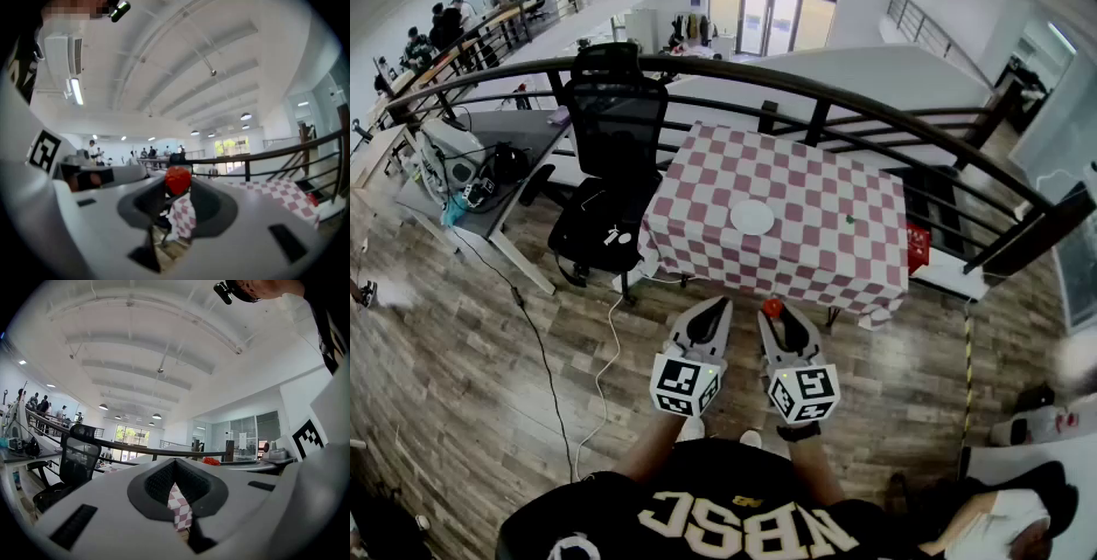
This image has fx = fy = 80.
Between the strawberry at 178,180 and the point at 244,114, the one that lies farther from the camera is the point at 244,114.
The depth of the point at 120,80 is 205 cm.
The point at 244,114 and the strawberry at 178,180 are 443 cm apart.
